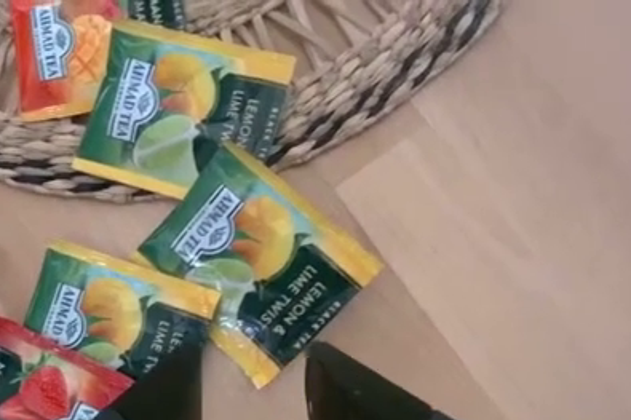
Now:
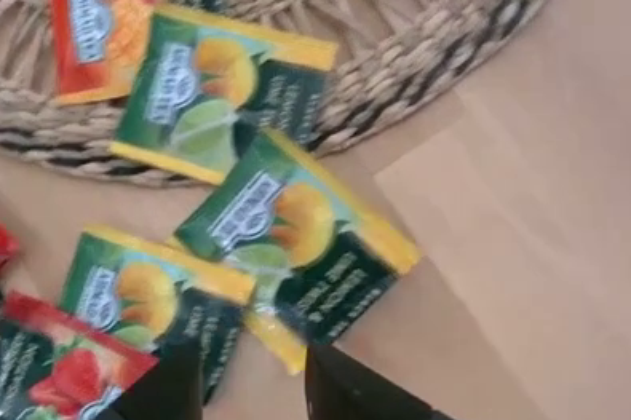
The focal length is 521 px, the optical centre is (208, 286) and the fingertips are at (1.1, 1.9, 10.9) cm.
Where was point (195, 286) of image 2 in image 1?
[161, 301]
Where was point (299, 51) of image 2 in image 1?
[258, 65]
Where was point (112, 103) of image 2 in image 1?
[75, 119]
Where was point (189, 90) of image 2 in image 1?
[149, 106]
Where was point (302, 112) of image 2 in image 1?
[263, 126]
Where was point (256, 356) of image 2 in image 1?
[221, 370]
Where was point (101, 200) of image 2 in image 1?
[65, 217]
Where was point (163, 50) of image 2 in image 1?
[124, 66]
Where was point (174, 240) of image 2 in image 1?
[139, 255]
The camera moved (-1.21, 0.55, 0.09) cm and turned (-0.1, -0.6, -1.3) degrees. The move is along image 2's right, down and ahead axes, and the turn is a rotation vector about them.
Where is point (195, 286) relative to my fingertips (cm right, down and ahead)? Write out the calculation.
Match in image 1: (161, 301)
Lens distortion: small
With the camera's turn undone = (161, 301) rotated by (0.1, 0.6, 1.3) degrees = (166, 299)
Shift in x = 166 - 195 = -29 px
Pixels from centre = 166 - 208 = -42 px
Depth = (focal length × move right - pixels from centre × move ahead) / shift = (521 × (-1.21) - (-42) × 0.09) / (-29) = (-630.41 - (-3.78)) / (-29) = -626.63 / (-29) = 21.6 cm
Right of the camera = (x - centre x) × depth / focal length = (195 - 208) × 21.6 / 521 = -0.5 cm
Down from the camera = (y - centre y) × depth / focal length = (286 - 286) × 21.6 / 521 = 0.0 cm
Offset = (right, down, depth) - fingertips = (-0.5, 0.0, 21.6) - (1.1, 1.9, 10.9) = (-1.6, -1.9, 10.7) cm
Between the fingers? no
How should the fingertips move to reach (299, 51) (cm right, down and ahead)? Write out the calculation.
Match in image 1: (258, 65)
Lens distortion: small
With the camera's turn undone = (258, 65) rotated by (0.1, 0.6, 1.3) degrees = (269, 65)
Shift in x = 269 - 299 = -30 px
Pixels from centre = 269 - 208 = 61 px
Depth = (focal length × move right - pixels from centre × move ahead) / shift = (521 × (-1.21) - 61 × 0.09) / (-30) = (-630.41 - 5.49) / (-30) = -635.9 / (-30) = 21.2 cm
Right of the camera = (x - centre x) × depth / focal length = (299 - 208) × 21.2 / 521 = 3.7 cm
Down from the camera = (y - centre y) × depth / focal length = (51 - 286) × 21.2 / 521 = -9.6 cm
Offset = (right, down, depth) - fingertips = (3.7, -9.6, 21.2) - (1.1, 1.9, 10.9) = (2.6, -11.5, 10.3) cm
Between the fingers? no
